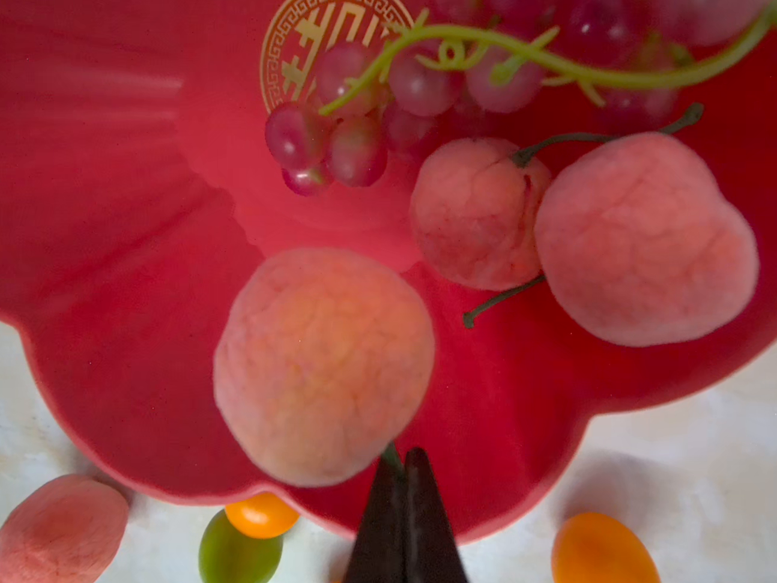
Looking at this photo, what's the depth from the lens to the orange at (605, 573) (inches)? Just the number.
5.0

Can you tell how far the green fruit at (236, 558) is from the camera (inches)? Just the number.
5.9

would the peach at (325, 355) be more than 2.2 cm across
yep

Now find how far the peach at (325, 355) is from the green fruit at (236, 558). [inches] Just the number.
5.3

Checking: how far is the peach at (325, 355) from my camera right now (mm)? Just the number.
67

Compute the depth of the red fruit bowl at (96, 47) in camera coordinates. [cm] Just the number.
14.1

